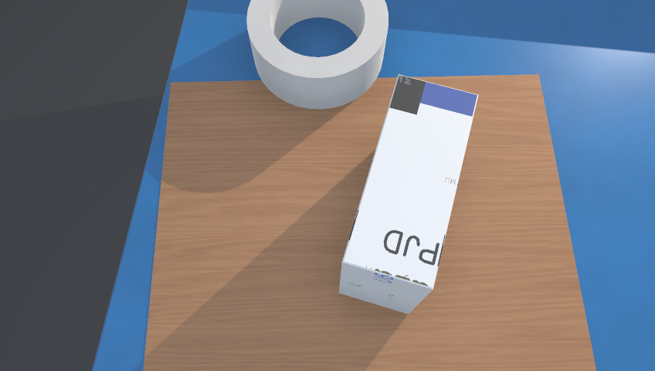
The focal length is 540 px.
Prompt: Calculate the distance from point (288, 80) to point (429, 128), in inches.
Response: 5.4in

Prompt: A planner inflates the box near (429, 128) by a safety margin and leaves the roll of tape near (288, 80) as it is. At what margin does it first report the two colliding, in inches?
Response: 1.8in

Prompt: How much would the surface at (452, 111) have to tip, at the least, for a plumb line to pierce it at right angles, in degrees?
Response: 0°

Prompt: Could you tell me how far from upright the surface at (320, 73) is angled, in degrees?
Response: 88°

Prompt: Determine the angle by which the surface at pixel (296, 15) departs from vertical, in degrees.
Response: 0°

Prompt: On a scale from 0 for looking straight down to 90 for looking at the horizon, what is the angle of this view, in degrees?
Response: 21°

